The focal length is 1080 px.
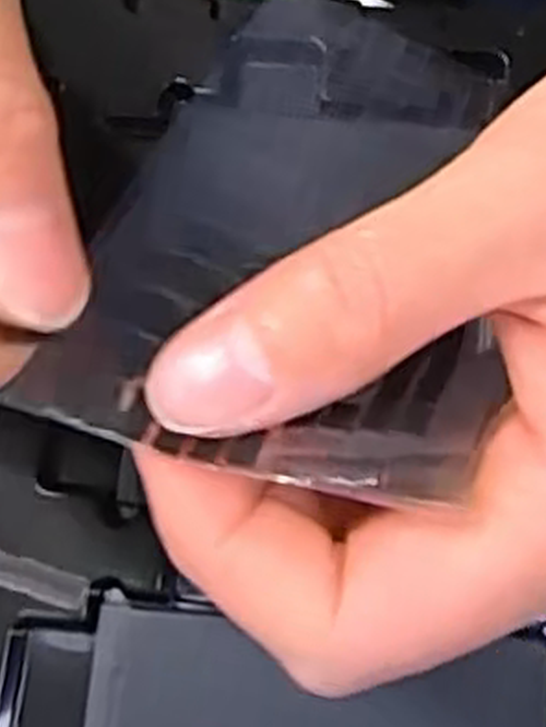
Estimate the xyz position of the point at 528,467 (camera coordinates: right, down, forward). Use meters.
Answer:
(0.033, 0.013, 0.139)

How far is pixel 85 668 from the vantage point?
0.794 feet

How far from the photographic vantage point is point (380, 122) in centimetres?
25.8

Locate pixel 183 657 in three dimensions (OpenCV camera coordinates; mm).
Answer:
(-18, 61, 242)

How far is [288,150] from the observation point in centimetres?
25.9

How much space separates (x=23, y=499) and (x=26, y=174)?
12.0cm

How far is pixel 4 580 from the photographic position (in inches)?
9.55

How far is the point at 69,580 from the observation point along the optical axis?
24.4cm

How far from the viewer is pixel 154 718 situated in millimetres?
240

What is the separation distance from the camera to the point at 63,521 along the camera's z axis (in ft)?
0.807

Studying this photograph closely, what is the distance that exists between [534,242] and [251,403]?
0.043m

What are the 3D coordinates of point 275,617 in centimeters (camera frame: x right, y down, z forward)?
(0.1, 3.1, 14.1)

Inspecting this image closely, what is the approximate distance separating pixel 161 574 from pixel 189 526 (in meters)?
0.103

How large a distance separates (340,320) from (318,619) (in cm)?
3.7

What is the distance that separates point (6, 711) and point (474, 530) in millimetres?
139

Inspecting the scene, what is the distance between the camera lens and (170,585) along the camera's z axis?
24.4 cm

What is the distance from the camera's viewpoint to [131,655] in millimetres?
242
